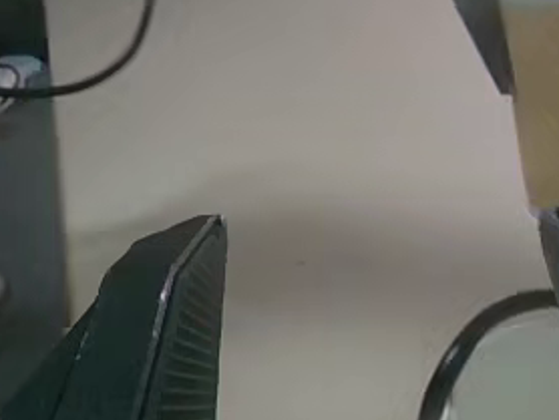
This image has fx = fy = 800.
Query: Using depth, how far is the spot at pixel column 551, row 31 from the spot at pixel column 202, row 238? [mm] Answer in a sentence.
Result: The distance of the spot at pixel column 551, row 31 from the spot at pixel column 202, row 238 is about 154 mm.
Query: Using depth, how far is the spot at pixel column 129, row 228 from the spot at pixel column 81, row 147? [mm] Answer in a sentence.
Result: The distance of the spot at pixel column 129, row 228 from the spot at pixel column 81, row 147 is about 74 mm.
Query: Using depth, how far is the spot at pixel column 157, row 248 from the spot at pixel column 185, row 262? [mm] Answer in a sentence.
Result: The distance of the spot at pixel column 157, row 248 from the spot at pixel column 185, row 262 is about 6 mm.
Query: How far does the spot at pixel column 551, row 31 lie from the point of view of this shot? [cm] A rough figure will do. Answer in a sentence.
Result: Seen from the camera, the spot at pixel column 551, row 31 lies at a depth of 21 cm.
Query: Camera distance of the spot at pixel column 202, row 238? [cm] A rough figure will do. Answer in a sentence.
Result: The distance from the camera to the spot at pixel column 202, row 238 is 9 cm.
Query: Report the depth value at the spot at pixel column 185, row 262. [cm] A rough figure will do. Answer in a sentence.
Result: Seen from the camera, the spot at pixel column 185, row 262 lies at a depth of 8 cm.
